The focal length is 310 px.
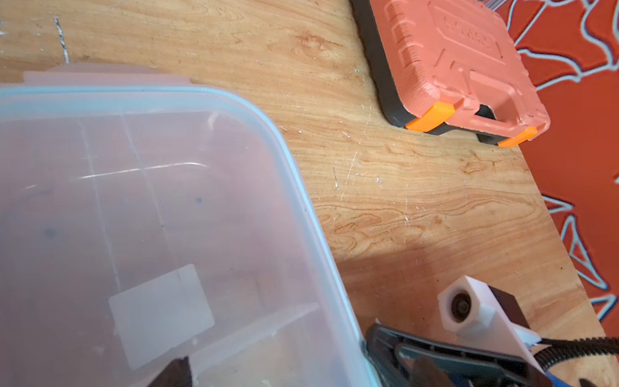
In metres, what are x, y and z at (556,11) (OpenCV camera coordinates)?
(0.395, -0.273, 0.521)

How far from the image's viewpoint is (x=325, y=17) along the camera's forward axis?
1.101ft

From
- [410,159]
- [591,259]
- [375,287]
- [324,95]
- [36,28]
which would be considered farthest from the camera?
[591,259]

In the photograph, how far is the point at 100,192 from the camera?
160 mm

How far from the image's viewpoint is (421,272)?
10.80 inches

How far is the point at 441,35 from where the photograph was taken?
1.108 ft

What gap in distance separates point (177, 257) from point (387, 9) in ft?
0.97

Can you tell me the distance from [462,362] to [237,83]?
22.2cm

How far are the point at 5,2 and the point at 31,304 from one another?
0.16 meters

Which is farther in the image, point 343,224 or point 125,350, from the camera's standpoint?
point 343,224

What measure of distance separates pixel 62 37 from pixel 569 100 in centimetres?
65.2

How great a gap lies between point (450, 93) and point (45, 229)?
32.3cm

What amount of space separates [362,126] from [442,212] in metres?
0.12

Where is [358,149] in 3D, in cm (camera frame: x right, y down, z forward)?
(4.5, -3.8, 28.8)

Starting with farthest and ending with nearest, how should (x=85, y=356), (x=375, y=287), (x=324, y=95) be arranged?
(x=324, y=95) → (x=375, y=287) → (x=85, y=356)

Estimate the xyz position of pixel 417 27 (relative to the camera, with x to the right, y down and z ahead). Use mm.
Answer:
(106, -153, 313)

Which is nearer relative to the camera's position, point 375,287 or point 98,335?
point 98,335

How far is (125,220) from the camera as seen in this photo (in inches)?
6.38

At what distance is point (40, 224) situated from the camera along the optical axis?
0.14 m

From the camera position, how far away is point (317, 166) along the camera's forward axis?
0.25 metres

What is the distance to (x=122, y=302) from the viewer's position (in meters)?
0.15

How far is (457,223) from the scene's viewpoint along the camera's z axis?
1.081ft

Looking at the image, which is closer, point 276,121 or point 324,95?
point 276,121
